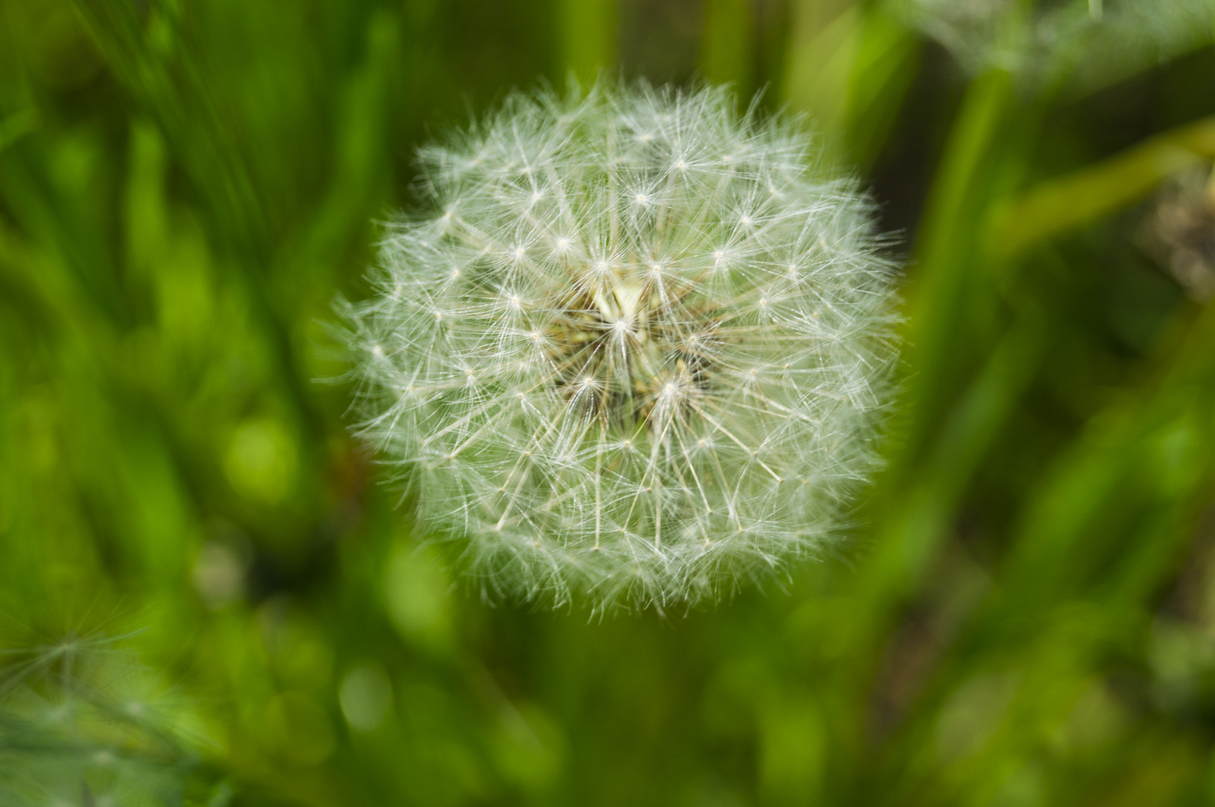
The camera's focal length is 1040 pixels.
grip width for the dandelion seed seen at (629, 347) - 4.2 centimeters
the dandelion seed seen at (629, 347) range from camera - 8.1 centimeters
